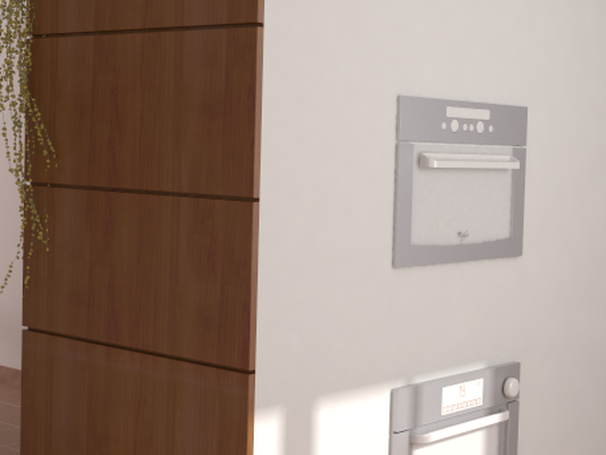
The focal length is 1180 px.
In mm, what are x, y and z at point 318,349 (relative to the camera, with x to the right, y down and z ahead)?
(39, 300, 2931)

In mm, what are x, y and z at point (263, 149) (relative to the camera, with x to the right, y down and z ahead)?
(-89, -180, 2753)

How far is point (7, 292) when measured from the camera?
6526 mm

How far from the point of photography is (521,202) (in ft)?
11.6

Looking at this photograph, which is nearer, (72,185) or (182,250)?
(182,250)

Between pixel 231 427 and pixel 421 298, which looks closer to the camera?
pixel 231 427

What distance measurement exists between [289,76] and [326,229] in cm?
39

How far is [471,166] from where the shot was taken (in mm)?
3255

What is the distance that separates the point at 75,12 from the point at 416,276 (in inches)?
44.8

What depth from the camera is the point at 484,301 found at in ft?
11.3

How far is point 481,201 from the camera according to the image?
11.1 ft

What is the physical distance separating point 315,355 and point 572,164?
1.29 metres

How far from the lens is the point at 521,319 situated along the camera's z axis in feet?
11.8

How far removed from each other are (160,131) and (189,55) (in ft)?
0.69

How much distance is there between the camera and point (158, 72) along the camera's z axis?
2.95 m

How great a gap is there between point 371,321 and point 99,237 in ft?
2.42

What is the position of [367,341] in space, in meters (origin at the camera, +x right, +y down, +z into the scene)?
(0.17, 0.30, 3.07)

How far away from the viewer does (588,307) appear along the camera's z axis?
389 centimetres

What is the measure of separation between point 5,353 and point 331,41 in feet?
13.7

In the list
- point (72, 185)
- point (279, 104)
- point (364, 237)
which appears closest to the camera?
point (279, 104)

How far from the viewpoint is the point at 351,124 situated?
9.73 ft

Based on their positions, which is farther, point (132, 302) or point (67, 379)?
point (67, 379)

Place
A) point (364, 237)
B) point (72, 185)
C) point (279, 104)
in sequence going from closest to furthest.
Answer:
1. point (279, 104)
2. point (364, 237)
3. point (72, 185)
